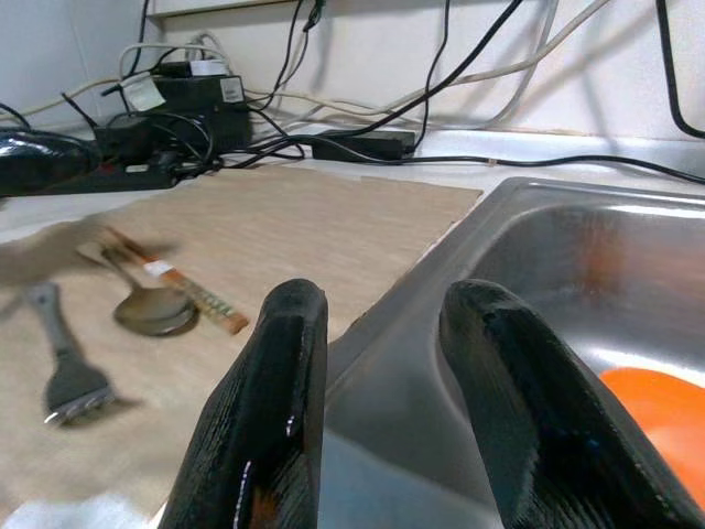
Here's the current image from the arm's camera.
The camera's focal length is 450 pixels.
Work out whether the point at (171,280) or the point at (486,462) is the more distant one.
The point at (171,280)
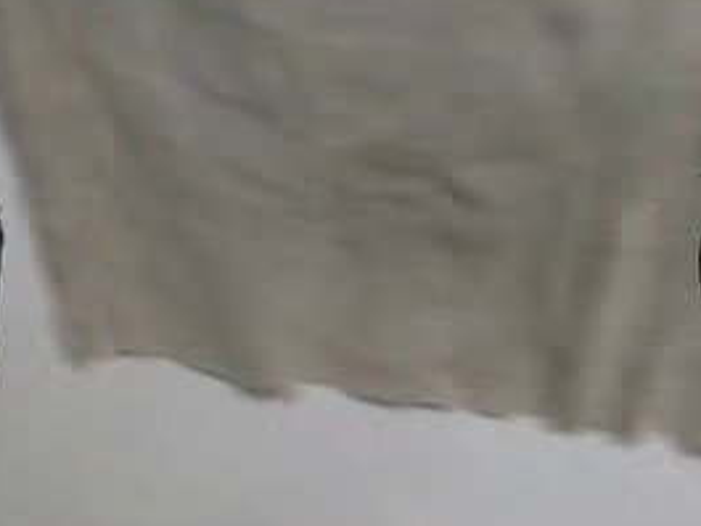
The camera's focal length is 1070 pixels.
Work out whether the point at (191,146) or the point at (62,307) is the more distant one.
The point at (62,307)
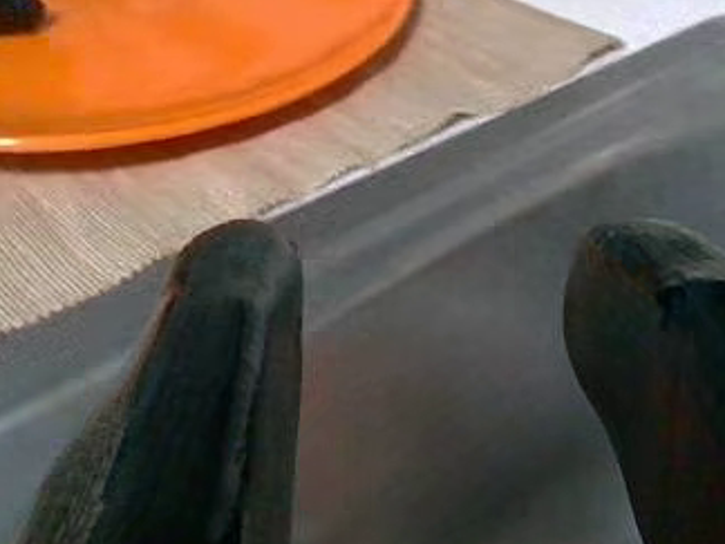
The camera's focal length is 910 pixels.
Work out whether the point at (618,370) or the point at (186,209) is the more distant one.
The point at (186,209)
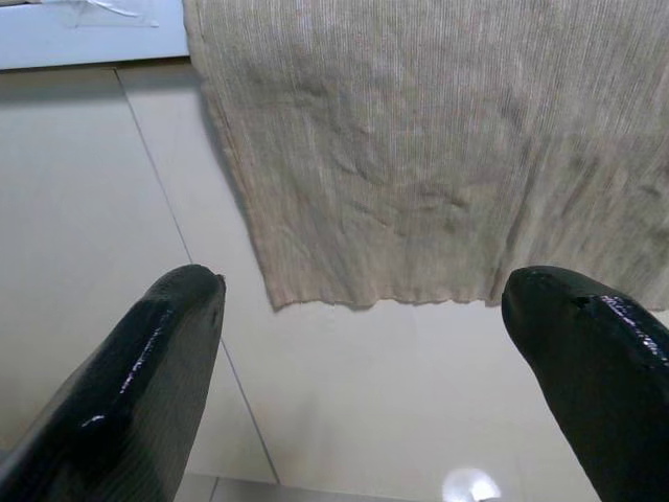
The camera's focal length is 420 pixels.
Work out whether the point at (464,199) or the point at (308,382) is the more distant one.
The point at (308,382)
